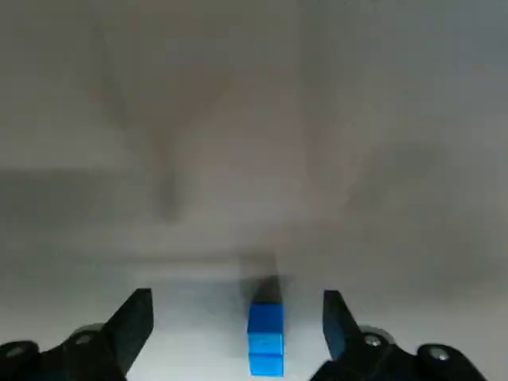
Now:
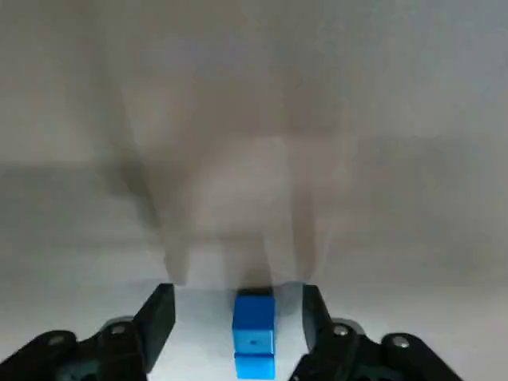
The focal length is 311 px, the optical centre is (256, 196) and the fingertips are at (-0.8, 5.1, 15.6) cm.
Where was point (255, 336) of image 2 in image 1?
[267, 338]
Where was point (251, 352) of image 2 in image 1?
[262, 352]
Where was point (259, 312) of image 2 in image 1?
[271, 318]
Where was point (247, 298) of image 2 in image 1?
[260, 305]
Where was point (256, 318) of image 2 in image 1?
[269, 323]
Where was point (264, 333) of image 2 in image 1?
[275, 336]
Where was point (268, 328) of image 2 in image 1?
[279, 332]
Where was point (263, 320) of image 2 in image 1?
[275, 325]
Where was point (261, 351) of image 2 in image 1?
[271, 352]
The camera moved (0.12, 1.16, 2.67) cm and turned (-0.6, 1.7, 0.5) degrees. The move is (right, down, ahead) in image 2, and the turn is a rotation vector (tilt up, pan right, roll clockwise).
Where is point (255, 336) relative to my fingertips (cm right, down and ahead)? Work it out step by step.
Match in image 1: (267, 338)
Lens distortion: small
Corrected for the turn = (267, 338) rotated by (0.6, -1.7, -0.5) degrees = (259, 334)
Disparity in x = 259 - 255 = 4 px, too small to triangulate
Estimated depth ~ 13.7 cm
Right of the camera = (x - centre x) * depth / focal length = (255 - 256) * 13.7 / 311 = 0.0 cm
Down from the camera = (y - centre y) * depth / focal length = (336 - 196) * 13.7 / 311 = 6.2 cm
From the fingertips = (right, down, depth) - fingertips = (0.0, 6.2, 13.7) - (-0.8, 5.1, 15.6) = (0.8, 1.1, -1.9) cm
Would closing now pinch that exact spot? yes
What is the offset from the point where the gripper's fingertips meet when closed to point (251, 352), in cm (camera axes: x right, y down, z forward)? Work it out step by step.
Match in image 1: (262, 352)
Lens distortion: small
Corrected for the turn = (262, 352) rotated by (0.6, -1.7, -0.5) degrees = (254, 348)
Disparity in y = 348 - 352 = -4 px, too small to triangulate
Estimated depth ~ 14.2 cm
Right of the camera = (x - centre x) * depth / focal length = (251 - 256) * 14.2 / 311 = -0.2 cm
Down from the camera = (y - centre y) * depth / focal length = (352 - 196) * 14.2 / 311 = 7.1 cm
From the fingertips = (right, down, depth) - fingertips = (-0.2, 7.1, 14.2) - (-0.8, 5.1, 15.6) = (0.6, 2.0, -1.4) cm
Would closing now pinch that exact spot? no
